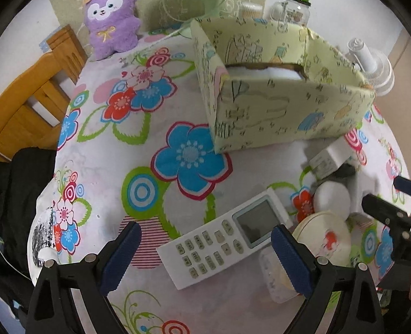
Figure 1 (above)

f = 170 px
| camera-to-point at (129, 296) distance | 12 cm |
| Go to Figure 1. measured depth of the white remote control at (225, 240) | 13 cm |
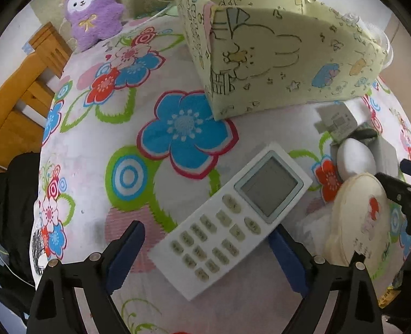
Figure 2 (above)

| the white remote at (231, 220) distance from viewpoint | 10 cm |
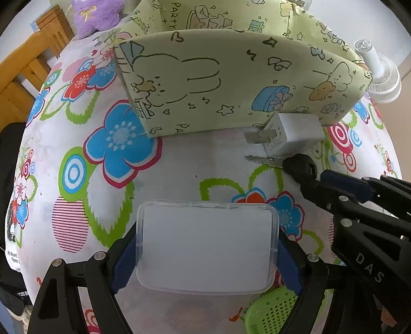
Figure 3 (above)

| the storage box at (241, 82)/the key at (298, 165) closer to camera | the storage box |
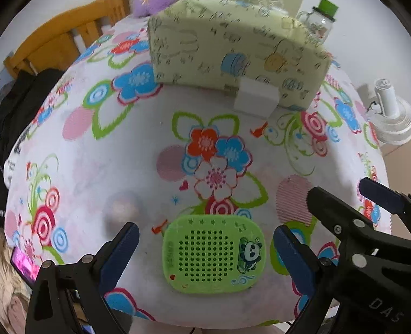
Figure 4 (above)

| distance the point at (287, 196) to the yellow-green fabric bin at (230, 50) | 16 cm |
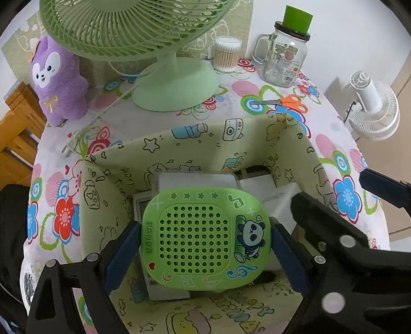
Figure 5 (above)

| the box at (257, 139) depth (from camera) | 14 cm |
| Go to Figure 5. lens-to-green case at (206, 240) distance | 10 cm |
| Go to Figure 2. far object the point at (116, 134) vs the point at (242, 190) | the point at (116, 134) |
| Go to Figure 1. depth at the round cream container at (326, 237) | 11 cm |
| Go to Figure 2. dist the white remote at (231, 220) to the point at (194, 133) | 8 cm |
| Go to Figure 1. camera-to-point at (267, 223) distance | 13 cm |
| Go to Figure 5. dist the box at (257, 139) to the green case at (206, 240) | 10 cm |
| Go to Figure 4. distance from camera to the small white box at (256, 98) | 16 cm |
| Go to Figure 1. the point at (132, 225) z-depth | 10 cm |
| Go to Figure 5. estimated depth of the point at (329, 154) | 23 cm |
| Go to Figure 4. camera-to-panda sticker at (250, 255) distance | 12 cm |
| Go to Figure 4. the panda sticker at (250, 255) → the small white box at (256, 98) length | 15 cm |
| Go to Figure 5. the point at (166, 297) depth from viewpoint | 12 cm |
